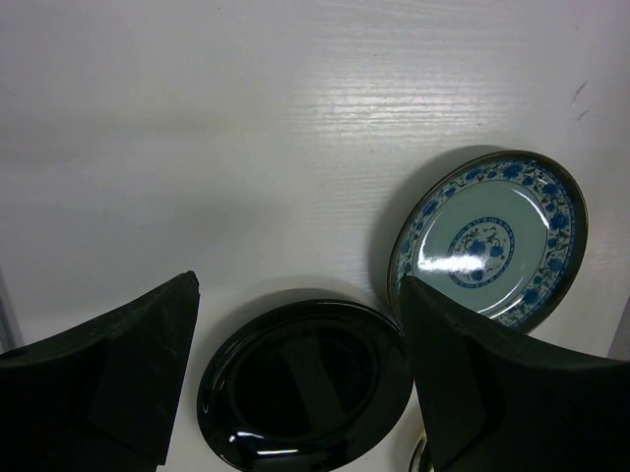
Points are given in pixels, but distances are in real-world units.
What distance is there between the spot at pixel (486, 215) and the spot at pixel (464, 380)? 19.5 centimeters.
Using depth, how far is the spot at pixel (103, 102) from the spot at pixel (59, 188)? 5.0 centimeters.
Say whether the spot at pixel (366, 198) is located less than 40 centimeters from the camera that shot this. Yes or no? Yes.
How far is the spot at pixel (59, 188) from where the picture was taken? 19.6 centimeters.
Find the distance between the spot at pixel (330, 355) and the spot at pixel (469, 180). 14.5 centimeters.
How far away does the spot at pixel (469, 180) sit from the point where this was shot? 24.2 centimeters.
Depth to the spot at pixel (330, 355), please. 25.9 centimeters.
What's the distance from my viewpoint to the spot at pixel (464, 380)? 8.6 centimeters.
